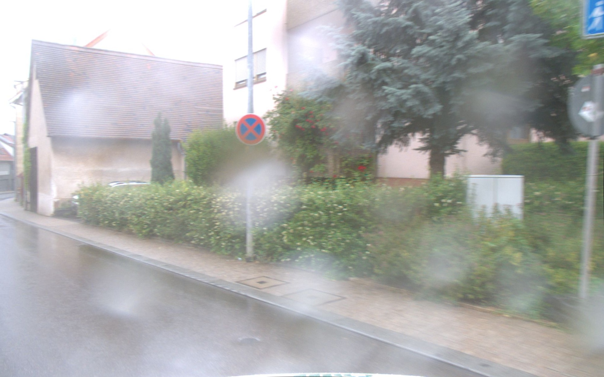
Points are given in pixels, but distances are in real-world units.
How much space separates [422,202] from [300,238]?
2368mm

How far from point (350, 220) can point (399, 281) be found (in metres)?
1.18

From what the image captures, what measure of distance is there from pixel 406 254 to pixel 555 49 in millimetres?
3875

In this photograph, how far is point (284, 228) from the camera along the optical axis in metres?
9.37

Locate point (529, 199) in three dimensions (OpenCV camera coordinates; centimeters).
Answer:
(330, 20, 754)

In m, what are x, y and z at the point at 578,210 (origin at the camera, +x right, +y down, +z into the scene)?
(4.03, 0.36, 7.56)

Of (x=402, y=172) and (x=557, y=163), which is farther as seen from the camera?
(x=402, y=172)

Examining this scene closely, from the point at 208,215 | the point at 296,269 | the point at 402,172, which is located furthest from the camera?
the point at 402,172

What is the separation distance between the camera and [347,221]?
7.91m

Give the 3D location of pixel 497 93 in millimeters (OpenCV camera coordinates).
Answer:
(3063, -1417, 8178)

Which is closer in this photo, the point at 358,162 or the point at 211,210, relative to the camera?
the point at 211,210

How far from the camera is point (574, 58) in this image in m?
7.80

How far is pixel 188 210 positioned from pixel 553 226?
8544mm

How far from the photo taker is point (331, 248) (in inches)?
320

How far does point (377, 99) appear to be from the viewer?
9.46m

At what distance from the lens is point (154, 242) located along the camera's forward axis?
13.8 m

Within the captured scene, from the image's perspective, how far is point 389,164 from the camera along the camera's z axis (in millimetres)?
17852

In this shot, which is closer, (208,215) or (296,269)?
(296,269)

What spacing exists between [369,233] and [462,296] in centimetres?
161

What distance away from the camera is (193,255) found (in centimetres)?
1123

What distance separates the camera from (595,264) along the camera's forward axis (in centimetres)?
587

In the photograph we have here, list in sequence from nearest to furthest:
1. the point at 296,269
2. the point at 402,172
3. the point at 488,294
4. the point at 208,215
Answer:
1. the point at 488,294
2. the point at 296,269
3. the point at 208,215
4. the point at 402,172

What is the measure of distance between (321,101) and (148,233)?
24.8 ft
